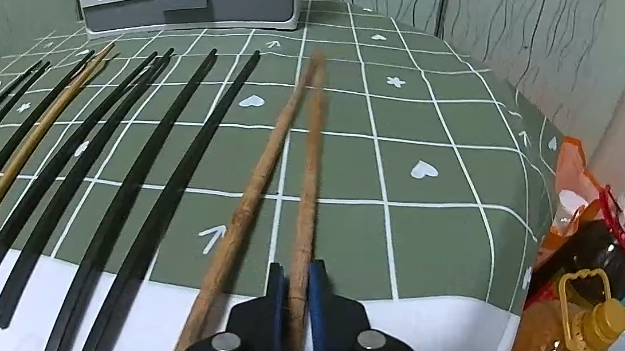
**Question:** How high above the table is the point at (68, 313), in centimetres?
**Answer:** 0.0 centimetres.

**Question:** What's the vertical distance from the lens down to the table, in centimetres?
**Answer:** 11.5 centimetres.

